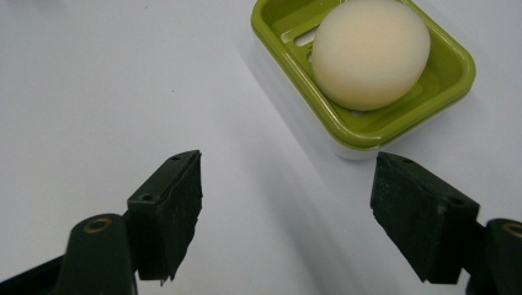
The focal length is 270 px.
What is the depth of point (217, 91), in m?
0.205
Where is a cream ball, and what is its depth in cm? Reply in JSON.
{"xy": [371, 49], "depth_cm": 15.2}
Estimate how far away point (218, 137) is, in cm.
19.2
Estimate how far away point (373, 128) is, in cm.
16.4
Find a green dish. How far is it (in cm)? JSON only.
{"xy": [285, 19], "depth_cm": 19.9}
